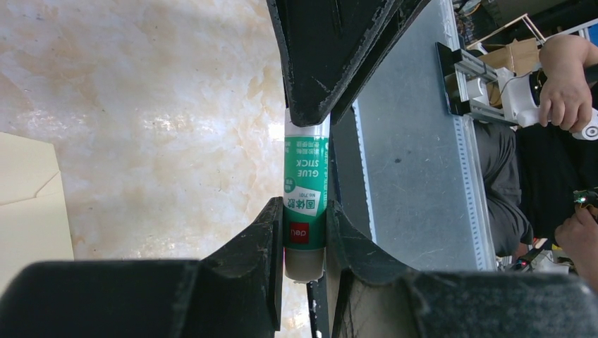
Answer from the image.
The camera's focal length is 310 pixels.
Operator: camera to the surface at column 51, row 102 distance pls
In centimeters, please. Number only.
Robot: 21.3
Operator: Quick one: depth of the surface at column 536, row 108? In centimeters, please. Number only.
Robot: 84.8
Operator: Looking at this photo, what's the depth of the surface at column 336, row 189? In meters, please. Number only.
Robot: 0.394
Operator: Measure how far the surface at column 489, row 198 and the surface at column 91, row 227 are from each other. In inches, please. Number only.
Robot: 38.1
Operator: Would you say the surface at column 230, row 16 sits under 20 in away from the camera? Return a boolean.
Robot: true
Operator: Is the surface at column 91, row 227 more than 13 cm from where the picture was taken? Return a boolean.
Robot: true
